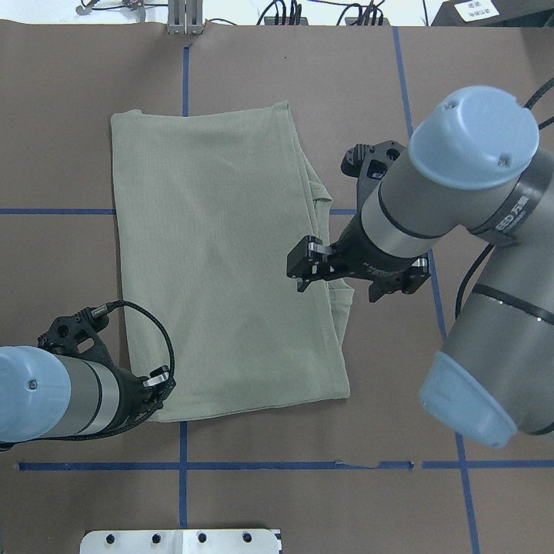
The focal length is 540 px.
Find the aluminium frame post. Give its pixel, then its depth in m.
(185, 17), 0.991 m
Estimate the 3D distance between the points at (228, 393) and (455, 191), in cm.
47.2
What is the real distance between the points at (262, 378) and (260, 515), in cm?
18.5
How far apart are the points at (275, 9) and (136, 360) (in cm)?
82.1
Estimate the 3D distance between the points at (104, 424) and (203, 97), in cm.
65.7
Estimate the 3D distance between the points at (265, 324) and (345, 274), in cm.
25.2
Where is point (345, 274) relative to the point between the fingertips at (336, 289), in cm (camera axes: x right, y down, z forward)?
-1.3, -1.9, -8.6
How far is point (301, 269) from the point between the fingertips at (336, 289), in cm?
9.3
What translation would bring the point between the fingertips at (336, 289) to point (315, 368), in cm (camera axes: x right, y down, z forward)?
-0.2, 11.8, 11.3
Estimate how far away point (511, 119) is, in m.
0.38
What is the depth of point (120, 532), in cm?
71.8
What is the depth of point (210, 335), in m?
0.82
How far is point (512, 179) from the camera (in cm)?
39.0
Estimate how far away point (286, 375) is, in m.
0.79
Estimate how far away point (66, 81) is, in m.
0.99
